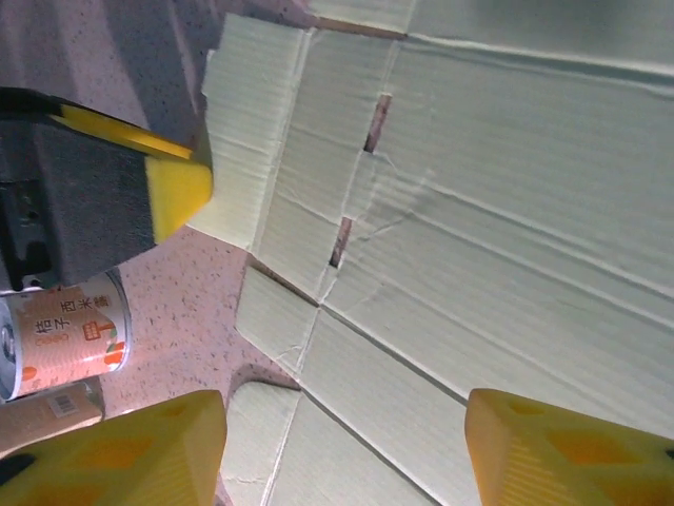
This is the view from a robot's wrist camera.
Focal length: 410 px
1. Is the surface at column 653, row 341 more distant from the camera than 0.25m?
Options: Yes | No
No
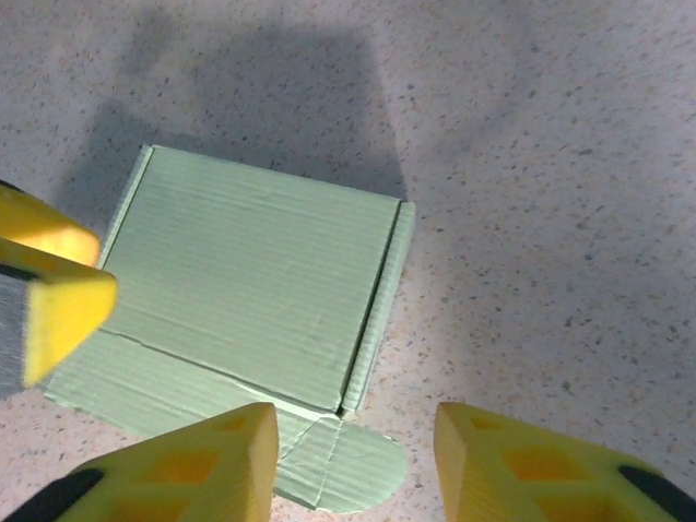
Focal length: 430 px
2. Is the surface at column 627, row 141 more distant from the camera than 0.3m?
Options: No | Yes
No
